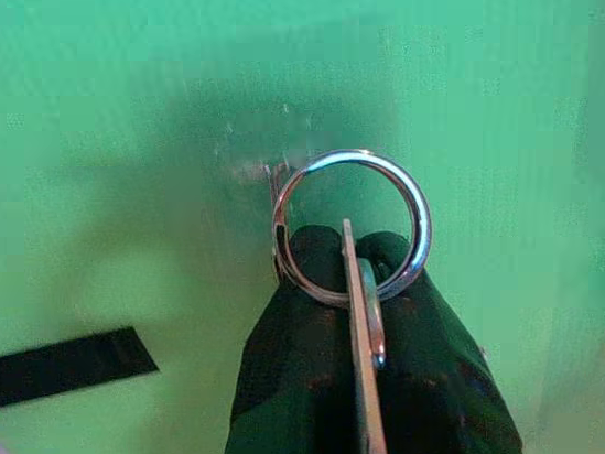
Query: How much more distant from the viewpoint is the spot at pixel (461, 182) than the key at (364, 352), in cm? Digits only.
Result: 4.2
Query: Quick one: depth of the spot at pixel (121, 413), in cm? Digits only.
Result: 13.4
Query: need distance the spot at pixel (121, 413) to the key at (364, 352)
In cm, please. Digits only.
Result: 10.2
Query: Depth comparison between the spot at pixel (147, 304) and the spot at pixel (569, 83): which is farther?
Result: spot at pixel (147, 304)
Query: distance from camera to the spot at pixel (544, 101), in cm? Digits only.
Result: 9.6
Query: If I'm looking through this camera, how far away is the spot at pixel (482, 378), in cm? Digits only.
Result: 6.2
